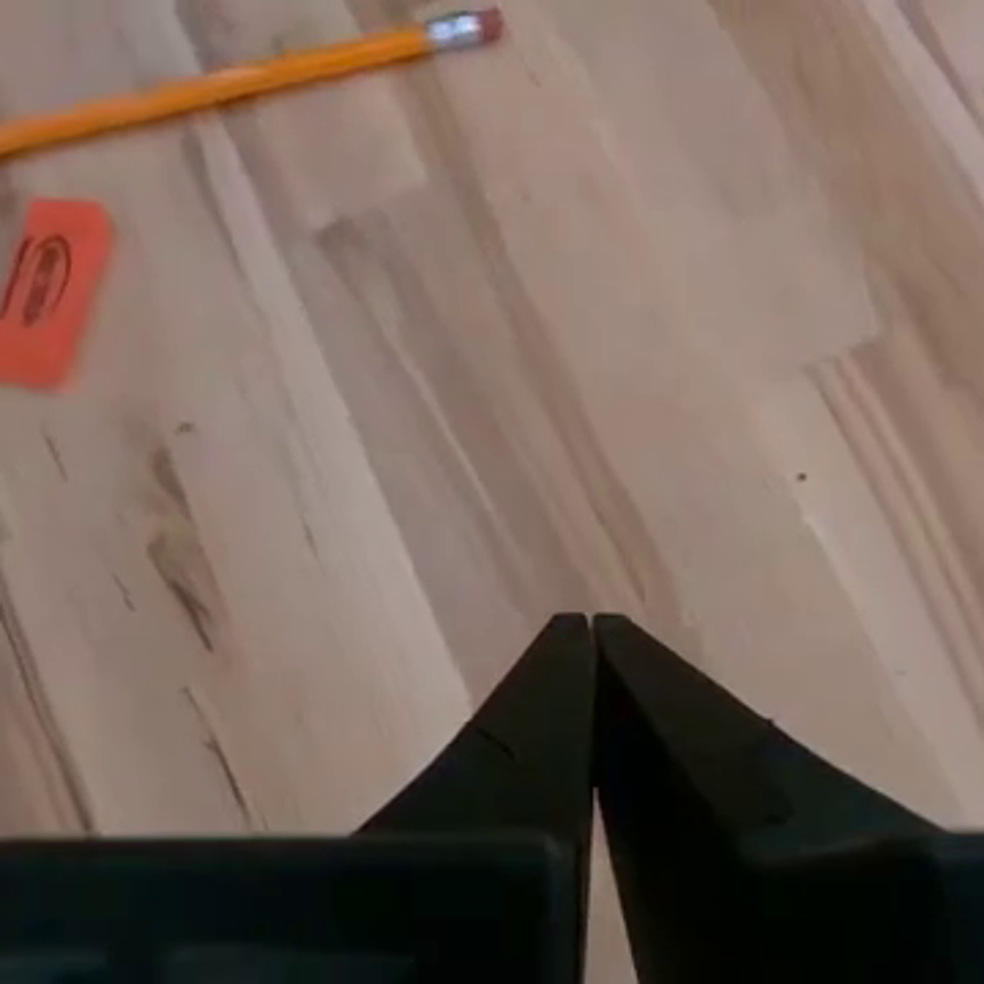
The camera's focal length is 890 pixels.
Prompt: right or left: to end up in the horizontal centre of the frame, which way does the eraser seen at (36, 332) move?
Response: Right.

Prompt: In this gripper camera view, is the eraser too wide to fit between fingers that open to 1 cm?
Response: Yes.

